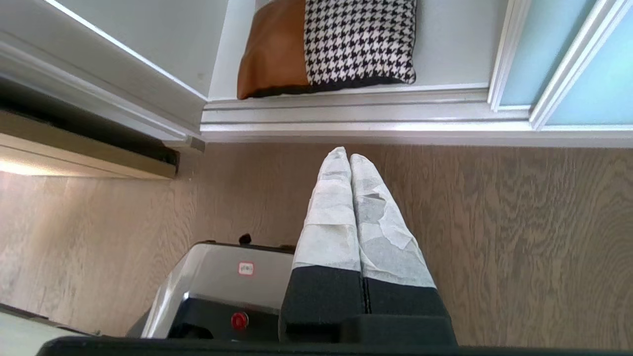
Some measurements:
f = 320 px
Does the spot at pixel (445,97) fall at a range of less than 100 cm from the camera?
yes
